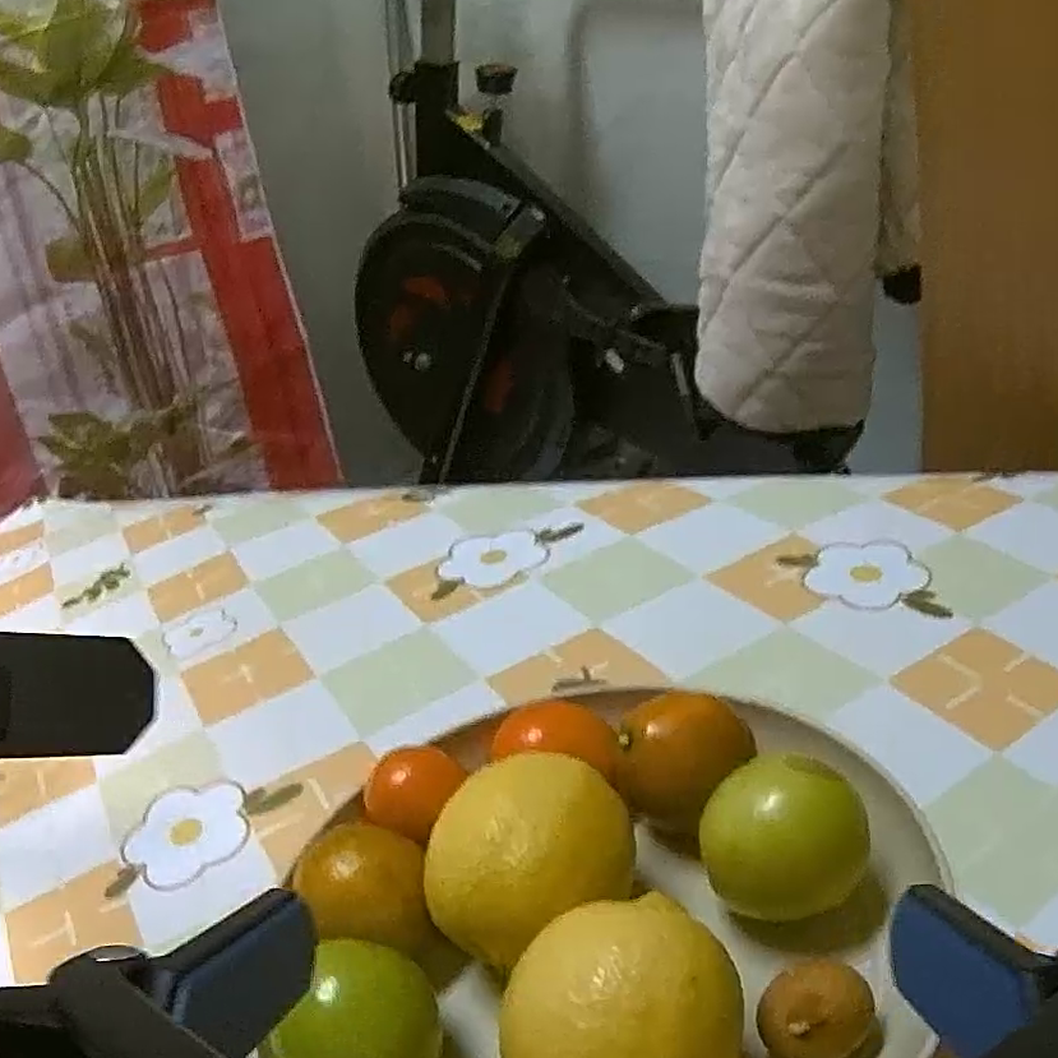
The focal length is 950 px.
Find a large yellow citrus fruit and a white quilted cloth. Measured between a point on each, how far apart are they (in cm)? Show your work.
Large yellow citrus fruit: pixel (622, 1017), depth ≈ 19.2 cm
White quilted cloth: pixel (807, 55), depth ≈ 61.2 cm
Offset across the image ≈ 56.8 cm
Depth offset = 61.2 - 19.2 = 42.0 cm
Total distance = √(offset across the image² + depth offset²) = √(56.8² + 42.0²) = 70.6 cm
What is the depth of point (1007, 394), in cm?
56.3
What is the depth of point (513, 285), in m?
1.19
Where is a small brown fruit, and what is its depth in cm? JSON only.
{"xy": [813, 1017], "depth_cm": 21.1}
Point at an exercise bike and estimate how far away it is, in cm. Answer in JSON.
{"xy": [516, 343], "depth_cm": 126.0}
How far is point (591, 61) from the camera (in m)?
1.24
